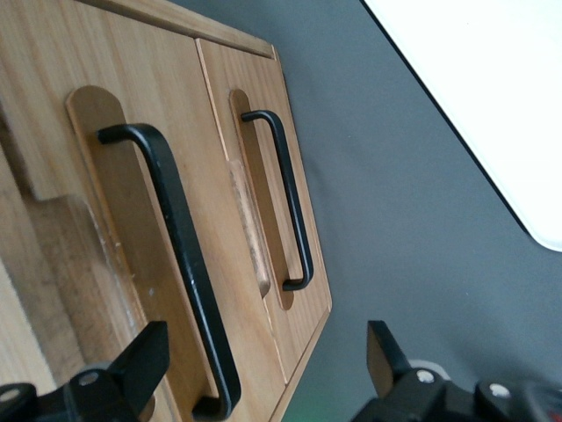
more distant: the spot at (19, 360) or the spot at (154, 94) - The spot at (154, 94)
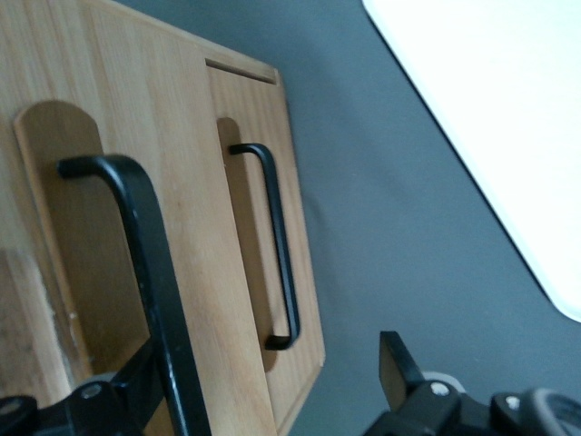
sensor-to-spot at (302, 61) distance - 36.1 centimeters
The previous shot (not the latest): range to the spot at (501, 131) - 33.4 centimeters
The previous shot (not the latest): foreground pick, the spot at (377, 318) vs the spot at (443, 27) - The spot at (443, 27)
